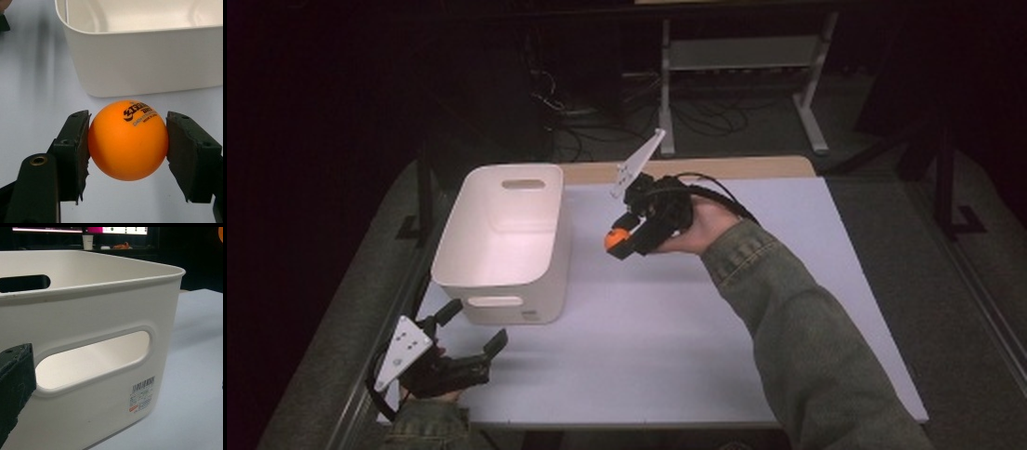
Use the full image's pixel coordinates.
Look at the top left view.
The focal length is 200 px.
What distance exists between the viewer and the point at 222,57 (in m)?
0.235

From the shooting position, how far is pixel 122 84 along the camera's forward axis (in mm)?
271

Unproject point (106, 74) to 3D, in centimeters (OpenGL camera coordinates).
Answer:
(-0.6, 4.5, -24.3)

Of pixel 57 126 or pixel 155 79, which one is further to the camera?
pixel 57 126

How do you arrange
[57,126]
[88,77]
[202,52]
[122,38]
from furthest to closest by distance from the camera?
[57,126]
[88,77]
[202,52]
[122,38]

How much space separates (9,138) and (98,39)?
201mm

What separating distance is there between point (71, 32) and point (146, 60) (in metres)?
0.087

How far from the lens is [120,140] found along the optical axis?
74 mm

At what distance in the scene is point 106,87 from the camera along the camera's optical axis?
0.277 metres

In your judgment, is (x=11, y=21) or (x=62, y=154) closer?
(x=62, y=154)

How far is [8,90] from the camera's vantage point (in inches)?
12.44

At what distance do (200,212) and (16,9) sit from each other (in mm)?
454

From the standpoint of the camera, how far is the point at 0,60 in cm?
33.7

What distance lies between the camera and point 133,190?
26.7 cm

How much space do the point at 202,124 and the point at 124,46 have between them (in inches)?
7.29

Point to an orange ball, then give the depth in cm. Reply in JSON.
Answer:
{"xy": [126, 139], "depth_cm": 7.4}

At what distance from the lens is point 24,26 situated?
365mm

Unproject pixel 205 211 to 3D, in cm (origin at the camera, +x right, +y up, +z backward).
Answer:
(12.1, -12.9, -26.1)
